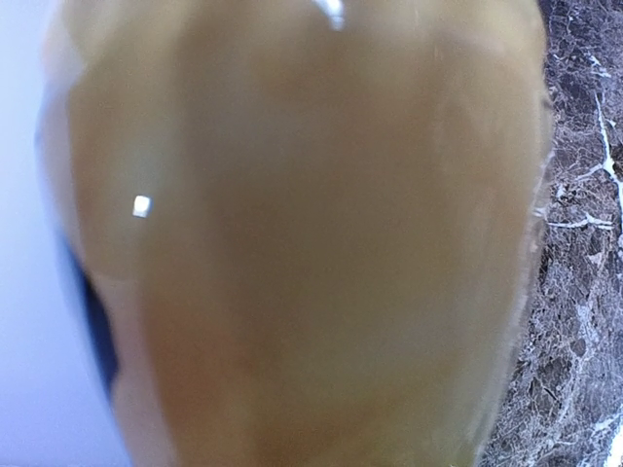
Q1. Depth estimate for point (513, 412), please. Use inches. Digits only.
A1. 9.2

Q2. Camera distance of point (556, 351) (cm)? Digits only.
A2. 22.9

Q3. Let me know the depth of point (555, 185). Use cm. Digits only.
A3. 27.7

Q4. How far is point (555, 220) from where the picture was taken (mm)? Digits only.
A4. 268

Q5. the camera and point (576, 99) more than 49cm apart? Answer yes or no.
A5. No

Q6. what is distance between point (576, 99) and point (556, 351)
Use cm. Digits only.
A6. 28.6

